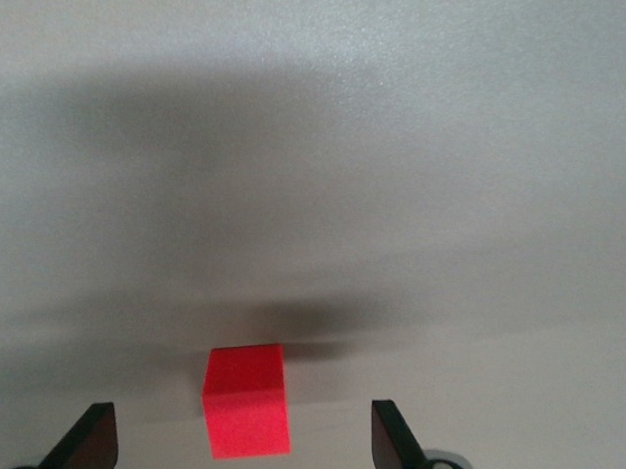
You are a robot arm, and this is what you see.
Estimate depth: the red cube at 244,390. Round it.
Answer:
That's 18 cm.
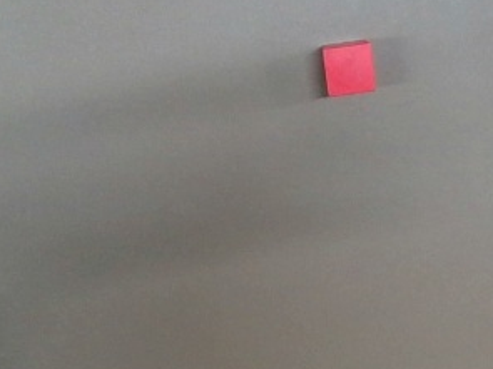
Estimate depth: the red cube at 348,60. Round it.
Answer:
That's 47 cm.
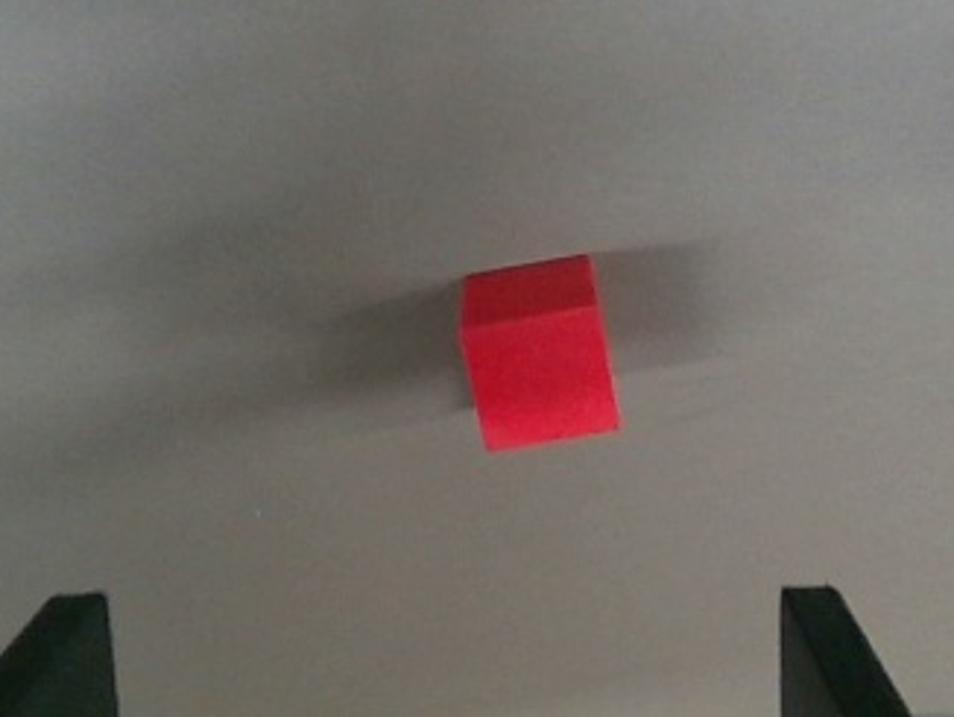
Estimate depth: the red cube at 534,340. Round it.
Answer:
That's 28 cm.
